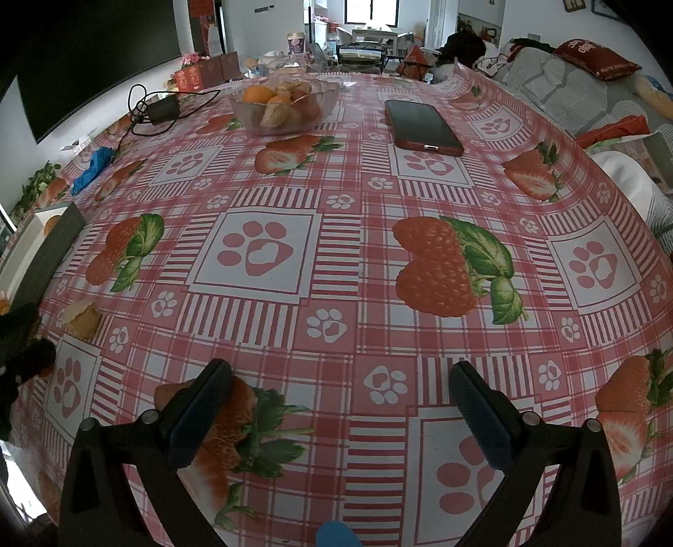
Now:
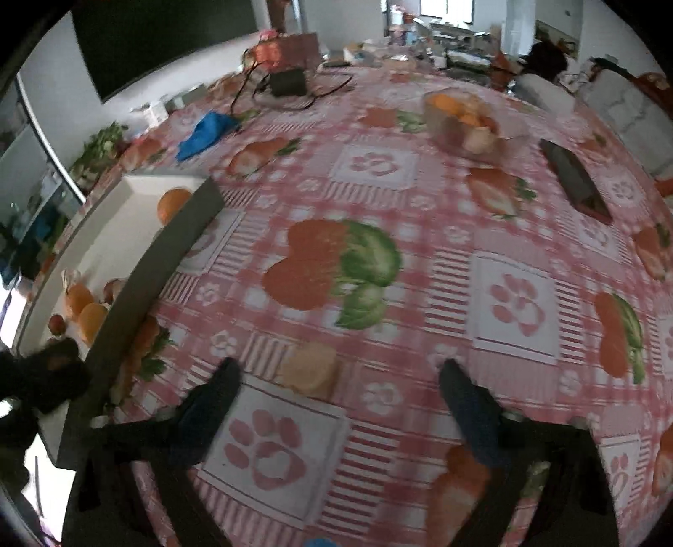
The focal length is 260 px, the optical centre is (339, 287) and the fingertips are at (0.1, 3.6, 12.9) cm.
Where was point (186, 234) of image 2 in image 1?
[58, 249]
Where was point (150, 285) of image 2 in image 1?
[36, 289]
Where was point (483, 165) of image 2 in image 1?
[287, 137]
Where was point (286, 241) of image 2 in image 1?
[105, 240]
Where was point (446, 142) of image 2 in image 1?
[253, 127]
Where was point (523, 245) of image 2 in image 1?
[290, 192]
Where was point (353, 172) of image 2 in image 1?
[166, 175]
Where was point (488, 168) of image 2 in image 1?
[293, 138]
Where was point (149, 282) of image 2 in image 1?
[35, 288]
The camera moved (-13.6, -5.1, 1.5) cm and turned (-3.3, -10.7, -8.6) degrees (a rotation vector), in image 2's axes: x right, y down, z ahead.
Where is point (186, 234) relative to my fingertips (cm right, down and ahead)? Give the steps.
Match in image 1: (58, 249)
Lens distortion: too large to triangulate
Depth ≈ 18.1 cm
Right of the camera ≈ -12.3 cm
Down from the camera ≈ -4.3 cm
From the fingertips = (right, down, depth) − fingertips = (-12.3, -4.3, 18.1) − (0.1, 3.6, 12.9) = (-12.4, -7.9, 5.2) cm
Between the fingers? no
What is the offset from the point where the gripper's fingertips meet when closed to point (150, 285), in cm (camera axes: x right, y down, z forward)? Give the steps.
Match in image 1: (36, 289)
Lens distortion: too large to triangulate
Depth ≈ 15.8 cm
Right of the camera ≈ -14.2 cm
Down from the camera ≈ -0.2 cm
From the fingertips = (right, down, depth) − fingertips = (-14.2, -0.2, 15.8) − (0.1, 3.6, 12.9) = (-14.3, -3.8, 2.9) cm
Between the fingers? no
